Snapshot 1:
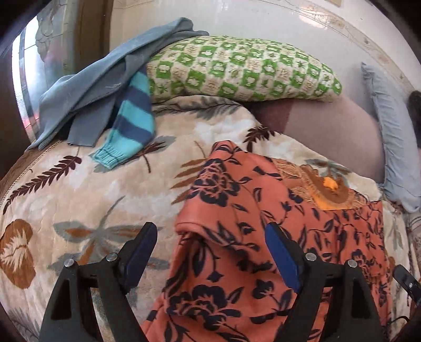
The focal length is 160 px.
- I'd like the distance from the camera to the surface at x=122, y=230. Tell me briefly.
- Somewhere near 0.167 m.
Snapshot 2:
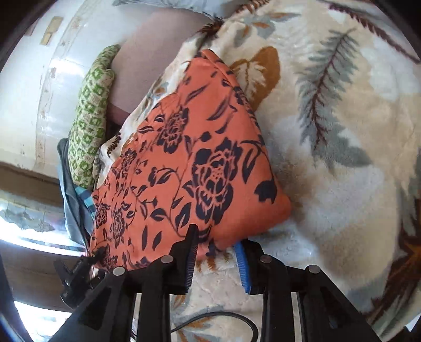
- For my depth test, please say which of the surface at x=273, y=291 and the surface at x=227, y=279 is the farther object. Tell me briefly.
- I'd go with the surface at x=227, y=279.
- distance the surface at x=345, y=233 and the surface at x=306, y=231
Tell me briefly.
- Just about 0.031 m.
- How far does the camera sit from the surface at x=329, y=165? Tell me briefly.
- Estimated at 0.095 m.
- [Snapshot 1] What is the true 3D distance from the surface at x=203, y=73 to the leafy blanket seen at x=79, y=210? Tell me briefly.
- That's roughly 0.349 m.
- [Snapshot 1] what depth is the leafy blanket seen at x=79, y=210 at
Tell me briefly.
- I'd say 0.167 m.
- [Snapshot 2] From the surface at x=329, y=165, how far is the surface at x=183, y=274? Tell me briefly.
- Looks like 0.118 m.
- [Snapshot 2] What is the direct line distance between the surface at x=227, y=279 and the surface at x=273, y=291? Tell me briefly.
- Just about 0.090 m.
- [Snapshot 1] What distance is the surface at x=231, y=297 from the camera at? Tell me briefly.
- Estimated at 0.122 m.
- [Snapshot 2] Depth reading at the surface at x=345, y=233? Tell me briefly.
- 0.079 m or so.
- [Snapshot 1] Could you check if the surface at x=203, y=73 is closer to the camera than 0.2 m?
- Nope
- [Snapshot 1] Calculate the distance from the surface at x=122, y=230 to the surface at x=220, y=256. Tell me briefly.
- Roughly 0.119 m.
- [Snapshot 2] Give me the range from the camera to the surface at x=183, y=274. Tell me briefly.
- About 0.070 m from the camera.
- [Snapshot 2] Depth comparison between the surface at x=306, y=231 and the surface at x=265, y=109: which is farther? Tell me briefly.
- Farther: the surface at x=265, y=109
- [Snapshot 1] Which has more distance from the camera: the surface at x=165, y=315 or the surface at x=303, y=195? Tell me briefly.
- The surface at x=303, y=195 is the farther one.
